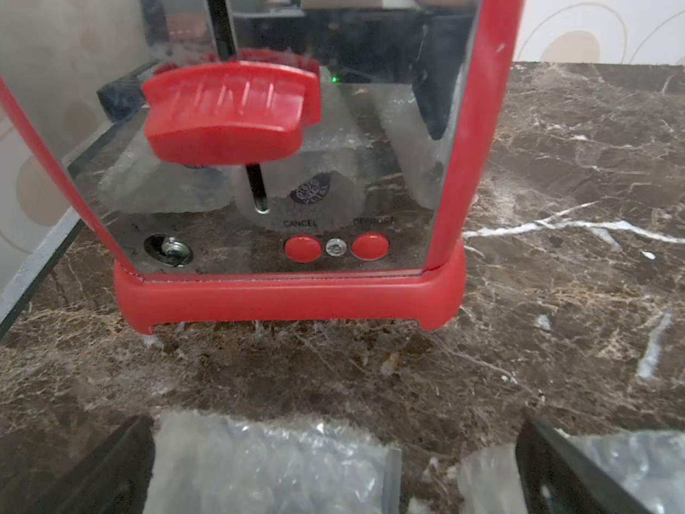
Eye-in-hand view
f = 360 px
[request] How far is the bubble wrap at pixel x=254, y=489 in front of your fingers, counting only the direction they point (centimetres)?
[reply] Estimated 3 centimetres.
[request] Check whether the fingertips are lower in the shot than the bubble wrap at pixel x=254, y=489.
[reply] No.
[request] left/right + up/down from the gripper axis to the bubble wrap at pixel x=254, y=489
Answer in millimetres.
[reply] Move the gripper 34 millimetres left and 71 millimetres down.
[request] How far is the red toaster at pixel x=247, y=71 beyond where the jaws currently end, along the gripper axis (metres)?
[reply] Close to 0.04 metres.
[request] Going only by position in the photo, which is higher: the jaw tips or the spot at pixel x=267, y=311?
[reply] In the photo, the spot at pixel x=267, y=311 appears higher than the jaw tips.
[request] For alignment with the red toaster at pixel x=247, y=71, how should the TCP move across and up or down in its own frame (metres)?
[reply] The sideways and vertical offset from the gripper's axis to the red toaster at pixel x=247, y=71 is 0.02 metres left and 0.08 metres up.
